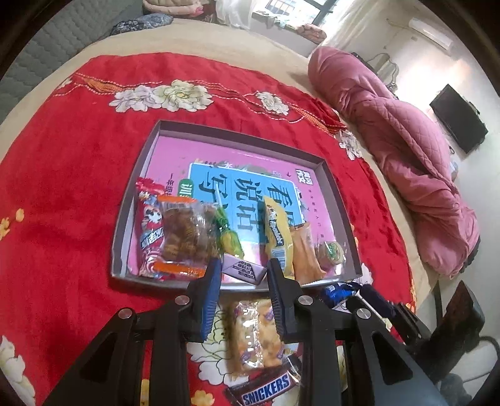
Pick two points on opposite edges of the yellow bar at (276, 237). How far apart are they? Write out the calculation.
Actual size: about 2.9 cm
Edge pixels: (266, 237), (291, 237)
Size in the image = 291 - 266 = 25 px
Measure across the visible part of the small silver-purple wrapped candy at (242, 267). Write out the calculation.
Actual size: about 1.4 cm
Edge pixels: (239, 280), (245, 260)
Size in the image = sqrt((245 - 239)^2 + (280 - 260)^2) = 21 px
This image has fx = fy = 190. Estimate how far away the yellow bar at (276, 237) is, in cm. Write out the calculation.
Distance = focal length * actual size / size in the image = 190 * 2.9 / 25 = 22.0 cm
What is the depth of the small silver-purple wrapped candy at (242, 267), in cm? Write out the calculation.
Distance = focal length * actual size / size in the image = 190 * 1.4 / 21 = 12.7 cm
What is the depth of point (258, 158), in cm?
31.0
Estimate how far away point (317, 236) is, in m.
0.269
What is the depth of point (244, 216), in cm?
24.2
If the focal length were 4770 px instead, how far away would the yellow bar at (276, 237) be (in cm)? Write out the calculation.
Distance = focal length * actual size / size in the image = 4770 * 2.9 / 25 = 553.3 cm
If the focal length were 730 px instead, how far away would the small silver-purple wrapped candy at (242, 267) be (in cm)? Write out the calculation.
Distance = focal length * actual size / size in the image = 730 * 1.4 / 21 = 48.7 cm
